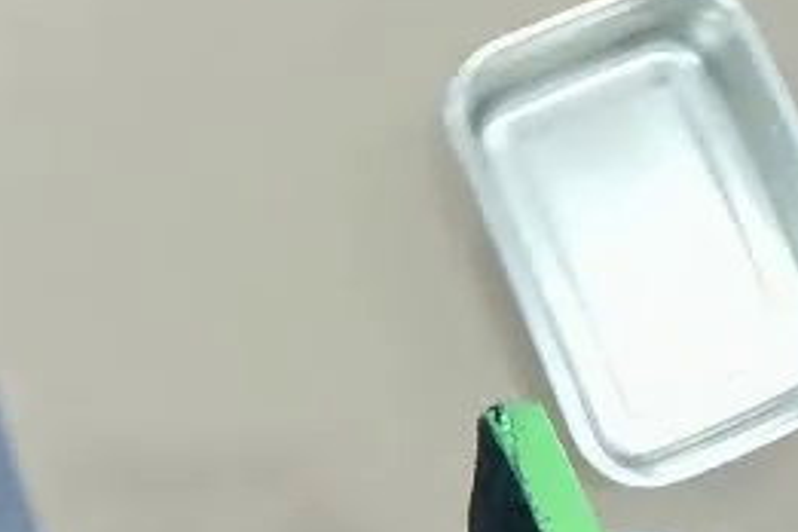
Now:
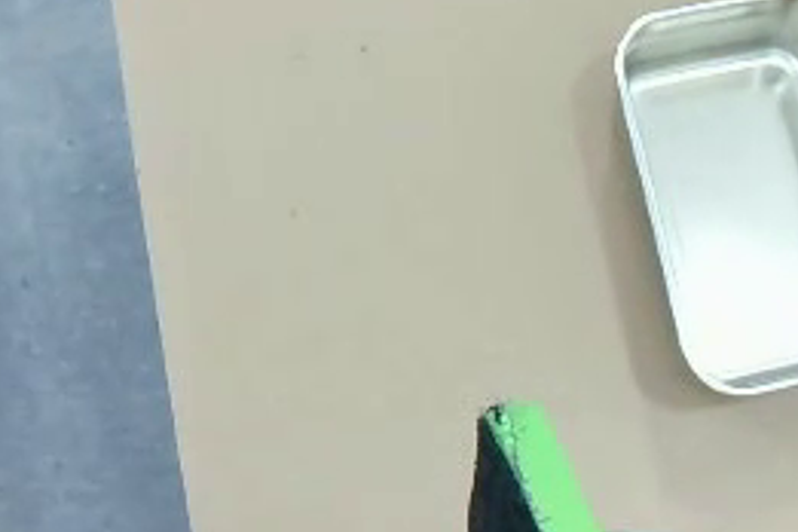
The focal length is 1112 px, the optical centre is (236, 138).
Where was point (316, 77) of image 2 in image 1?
[141, 182]
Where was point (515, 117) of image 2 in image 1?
[366, 185]
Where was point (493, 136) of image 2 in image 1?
[345, 211]
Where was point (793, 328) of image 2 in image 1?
[731, 372]
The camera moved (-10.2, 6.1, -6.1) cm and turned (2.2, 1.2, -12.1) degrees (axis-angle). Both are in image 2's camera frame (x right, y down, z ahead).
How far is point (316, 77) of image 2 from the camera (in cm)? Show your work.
In image 1: (141, 182)
Lens distortion: small
Corrected for the turn = (141, 182) rotated by (-2.2, -1.2, 12.1) degrees = (106, 201)
Shift in x = 106 - 316 = -210 px
Pixels from centre = 106 - 236 = -130 px
Depth = (focal length · move right - pixels from centre · move ahead) / shift = (1112 · (-10.2) - (-130) · (-6.1)) / (-210) = (-11342.4 - 793) / (-210) = -12135.4 / (-210) = 57.8 cm
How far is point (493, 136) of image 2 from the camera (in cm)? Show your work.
In image 1: (345, 211)
Lens distortion: small
Corrected for the turn = (345, 211) rotated by (-2.2, -1.2, 12.1) degrees = (300, 272)
Shift in x = 300 - 493 = -193 px
Pixels from centre = 300 - 236 = 64 px
Depth = (focal length · move right - pixels from centre · move ahead) / shift = (1112 · (-10.2) - 64 · (-6.1)) / (-193) = (-11342.4 - (-390.4)) / (-193) = -10952 / (-193) = 56.7 cm
